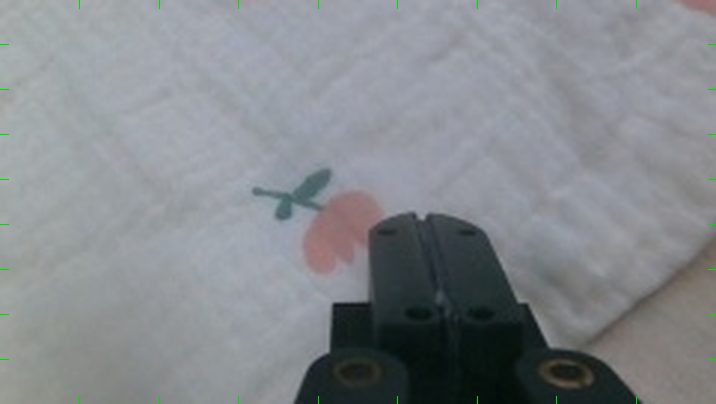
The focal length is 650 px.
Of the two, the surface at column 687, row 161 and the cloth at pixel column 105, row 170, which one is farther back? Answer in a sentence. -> The cloth at pixel column 105, row 170 is the more distant one.
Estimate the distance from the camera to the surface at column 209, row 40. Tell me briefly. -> About 0.157 m.
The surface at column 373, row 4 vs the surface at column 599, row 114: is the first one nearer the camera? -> no
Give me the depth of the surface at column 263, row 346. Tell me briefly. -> Roughly 0.119 m from the viewpoint.
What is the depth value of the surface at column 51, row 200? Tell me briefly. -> 0.144 m.
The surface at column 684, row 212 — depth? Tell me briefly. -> About 0.116 m.
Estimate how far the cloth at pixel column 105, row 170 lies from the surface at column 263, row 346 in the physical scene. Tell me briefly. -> approx 0.057 m
